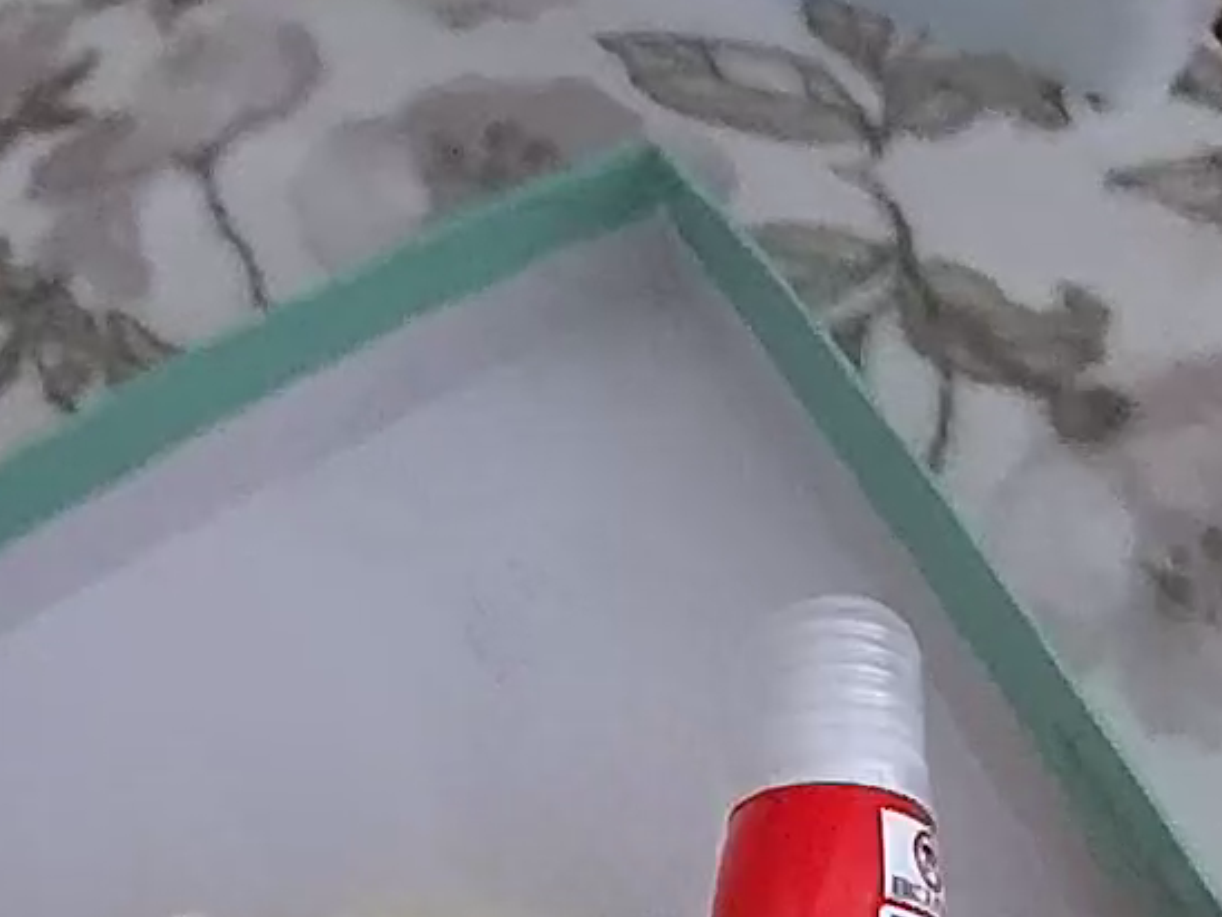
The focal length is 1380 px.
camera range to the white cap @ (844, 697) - 12.2 cm
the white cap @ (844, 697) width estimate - 1.4 cm
